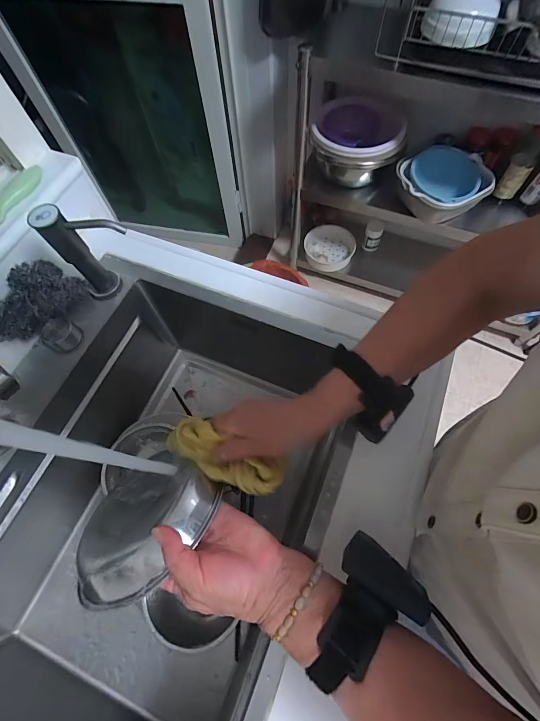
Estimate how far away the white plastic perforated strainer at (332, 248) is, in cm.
144.0
